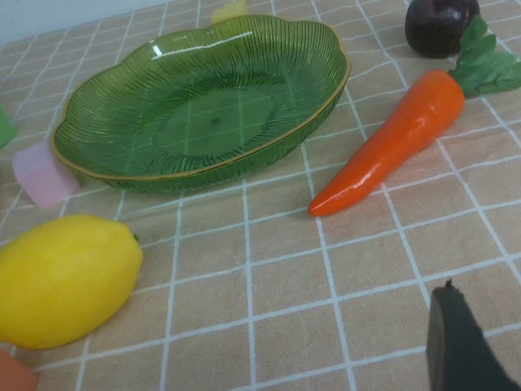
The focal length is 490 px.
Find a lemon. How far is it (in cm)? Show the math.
Position in the image: (56, 283)
Edges: (28, 230), (84, 334)
Apparent size = √((84 − 28)² + (334 − 230)²) = 118 px
Actual size ≈ 6.4 cm
Depth = focal length × actual size ÷ apparent size = 490 × 6.4 ÷ 118 = 26.6 cm
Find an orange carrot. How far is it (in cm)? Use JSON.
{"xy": [490, 72], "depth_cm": 36.6}
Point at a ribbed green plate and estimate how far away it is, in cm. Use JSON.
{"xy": [191, 115], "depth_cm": 45.7}
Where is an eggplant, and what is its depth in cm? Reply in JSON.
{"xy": [437, 18], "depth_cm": 41.6}
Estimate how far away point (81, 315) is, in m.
0.264
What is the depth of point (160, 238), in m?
0.341
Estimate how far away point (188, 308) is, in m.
0.290
